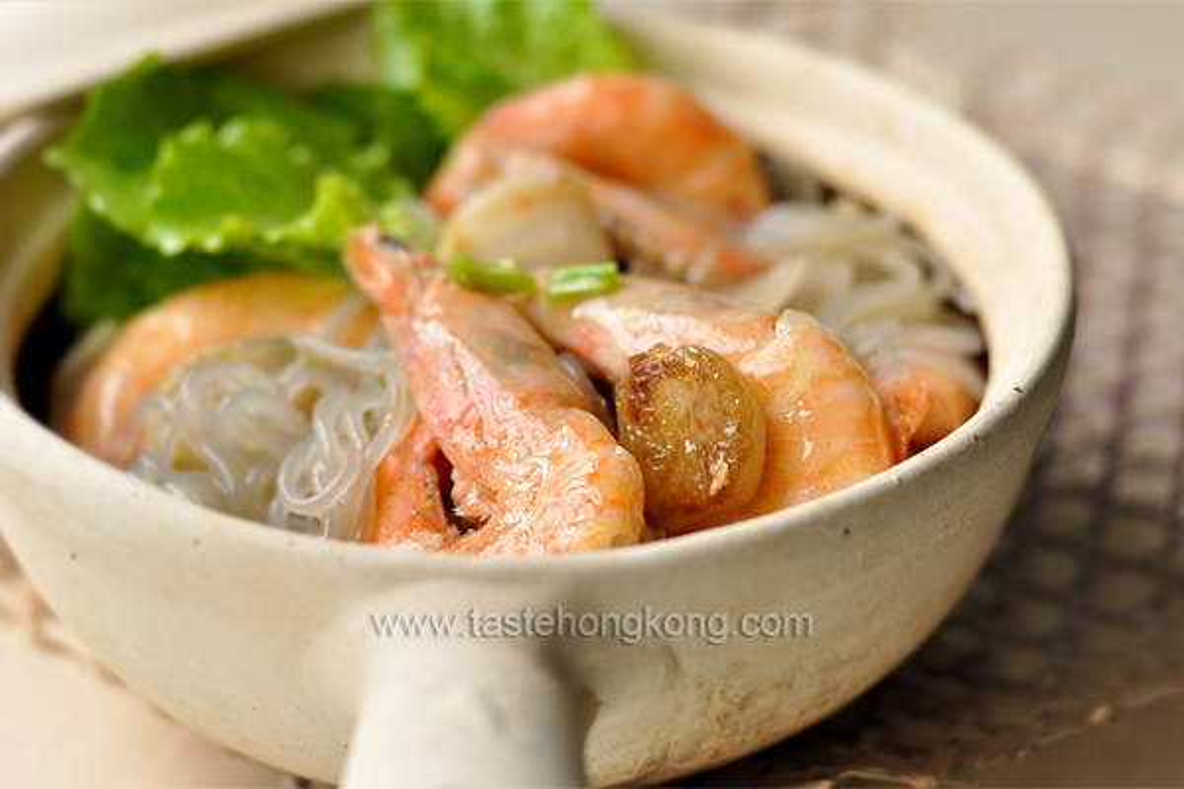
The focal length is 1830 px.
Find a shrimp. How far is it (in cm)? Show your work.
Position in the image: (768, 356)
Endpoints: (531, 300), (894, 458)
Size in the image = sqrt((894 - 531)^2 + (458 - 300)^2) = 396 px
True size: about 5.7 cm
Distance = focal length * true size / size in the image = 1830 * 5.7 / 396 = 26.3 cm
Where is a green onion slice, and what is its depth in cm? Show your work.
Position in the image: (490, 275)
Endpoints: (448, 267), (535, 283)
Size in the image = sqrt((535 - 448)^2 + (283 - 267)^2) = 88 px
True size: about 1.4 cm
Distance = focal length * true size / size in the image = 1830 * 1.4 / 88 = 29.1 cm
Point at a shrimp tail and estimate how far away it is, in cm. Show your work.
Position in the image: (413, 496)
Endpoints: (415, 547), (417, 423)
Size in the image = sqrt((417 - 415)^2 + (547 - 423)^2) = 124 px
True size: about 1.8 cm
Distance = focal length * true size / size in the image = 1830 * 1.8 / 124 = 26.6 cm
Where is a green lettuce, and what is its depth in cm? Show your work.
Position in the image: (225, 180)
Endpoints: (75, 219), (439, 137)
Size in the image = sqrt((439 - 75)^2 + (219 - 137)^2) = 373 px
True size: about 7.1 cm
Distance = focal length * true size / size in the image = 1830 * 7.1 / 373 = 34.8 cm
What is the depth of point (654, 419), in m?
0.254
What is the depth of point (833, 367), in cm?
26.2
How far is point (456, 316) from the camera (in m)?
0.282
